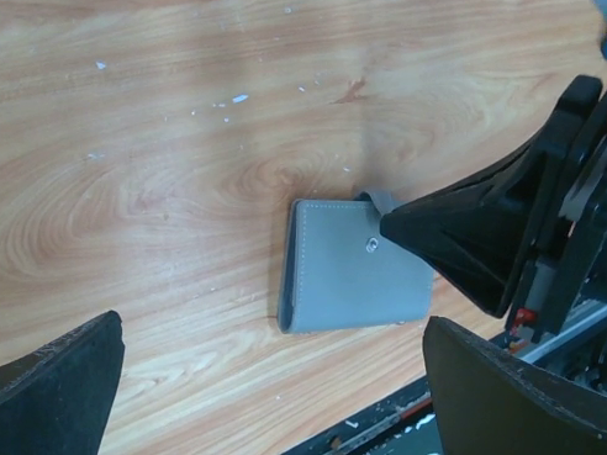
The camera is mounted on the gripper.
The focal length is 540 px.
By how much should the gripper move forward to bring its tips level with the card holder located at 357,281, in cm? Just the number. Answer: 11.3
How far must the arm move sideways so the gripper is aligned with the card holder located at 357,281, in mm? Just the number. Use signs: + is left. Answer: -49
